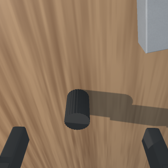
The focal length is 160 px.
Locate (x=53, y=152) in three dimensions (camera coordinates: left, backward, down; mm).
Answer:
(42, -224, 95)

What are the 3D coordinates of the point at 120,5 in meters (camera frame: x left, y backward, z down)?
(-0.025, -0.110, -0.054)

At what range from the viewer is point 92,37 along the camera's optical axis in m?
0.124

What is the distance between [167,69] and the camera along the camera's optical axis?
142 millimetres

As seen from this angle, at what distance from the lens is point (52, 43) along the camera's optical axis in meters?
0.126

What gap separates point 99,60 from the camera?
5.34 inches

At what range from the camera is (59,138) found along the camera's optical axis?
0.204 m

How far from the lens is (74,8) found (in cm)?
11.1

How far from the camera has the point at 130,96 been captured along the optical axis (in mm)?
161

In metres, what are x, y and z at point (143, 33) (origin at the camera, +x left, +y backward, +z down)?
(-0.040, -0.106, -0.034)

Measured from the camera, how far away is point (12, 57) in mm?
134

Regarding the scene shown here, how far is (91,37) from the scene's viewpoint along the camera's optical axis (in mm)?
123
